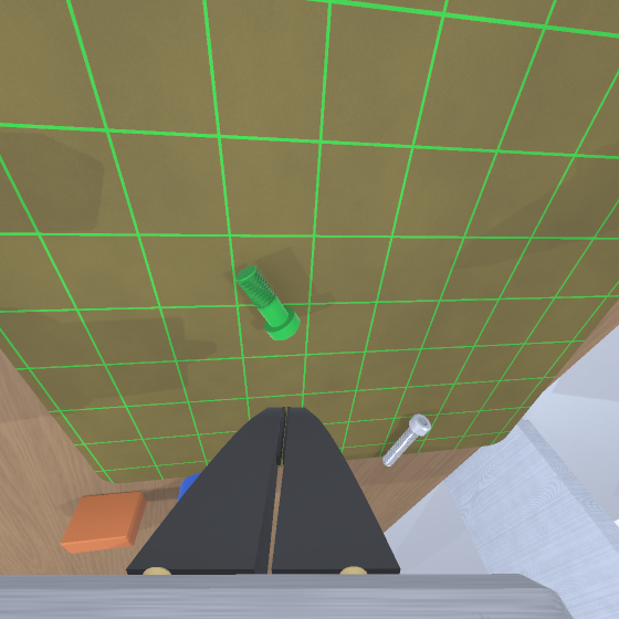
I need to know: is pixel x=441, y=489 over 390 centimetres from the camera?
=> no
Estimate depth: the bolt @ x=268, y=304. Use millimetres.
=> It's 143 millimetres away.
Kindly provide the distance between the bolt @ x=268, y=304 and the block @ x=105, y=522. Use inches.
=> Somewhere around 10.1 inches.
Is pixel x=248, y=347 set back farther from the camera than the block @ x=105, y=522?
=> no
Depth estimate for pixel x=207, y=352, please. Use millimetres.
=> The camera is 174 millimetres from pixel x=207, y=352.
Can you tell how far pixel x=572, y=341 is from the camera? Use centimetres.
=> 21.3 centimetres, roughly.
